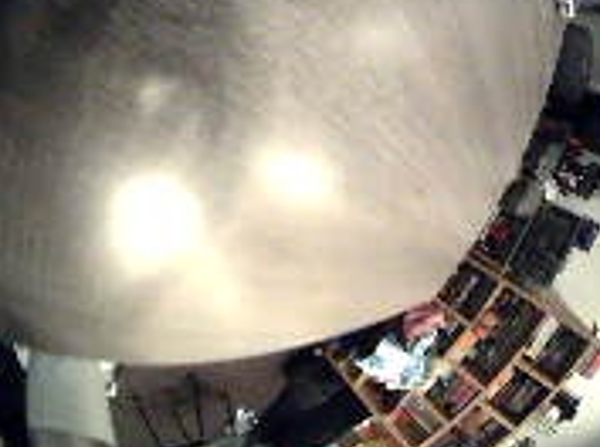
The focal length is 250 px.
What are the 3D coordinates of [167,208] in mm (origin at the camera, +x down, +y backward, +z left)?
(-6, -124, 68)

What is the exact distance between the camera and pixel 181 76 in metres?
0.093

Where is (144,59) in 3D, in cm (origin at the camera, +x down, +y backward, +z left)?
(-6.4, -8.2, 6.7)

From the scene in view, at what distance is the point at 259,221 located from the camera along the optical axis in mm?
158

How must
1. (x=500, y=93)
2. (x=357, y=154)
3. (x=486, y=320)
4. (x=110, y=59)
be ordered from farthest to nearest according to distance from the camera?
1. (x=486, y=320)
2. (x=500, y=93)
3. (x=357, y=154)
4. (x=110, y=59)

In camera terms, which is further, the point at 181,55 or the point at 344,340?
the point at 344,340

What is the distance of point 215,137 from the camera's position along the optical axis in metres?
0.116

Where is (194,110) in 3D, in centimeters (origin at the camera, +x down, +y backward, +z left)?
(-5.0, -10.5, 4.9)

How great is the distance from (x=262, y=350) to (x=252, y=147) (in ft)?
0.657

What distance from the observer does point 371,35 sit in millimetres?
121

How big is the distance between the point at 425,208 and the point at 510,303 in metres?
1.901

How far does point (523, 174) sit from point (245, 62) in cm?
227.0

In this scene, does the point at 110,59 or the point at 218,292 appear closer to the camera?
the point at 110,59

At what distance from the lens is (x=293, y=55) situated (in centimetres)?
11.0

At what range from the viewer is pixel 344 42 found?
117 millimetres

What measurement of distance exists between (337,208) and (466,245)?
0.380 meters

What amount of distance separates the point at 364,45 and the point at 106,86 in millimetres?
137

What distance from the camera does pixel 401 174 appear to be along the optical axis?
0.674 feet

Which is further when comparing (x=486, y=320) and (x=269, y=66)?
(x=486, y=320)

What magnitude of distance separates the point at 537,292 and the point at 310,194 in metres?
2.045

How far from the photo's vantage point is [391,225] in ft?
0.779

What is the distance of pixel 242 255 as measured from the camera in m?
0.166

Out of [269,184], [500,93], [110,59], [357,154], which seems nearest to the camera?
[110,59]
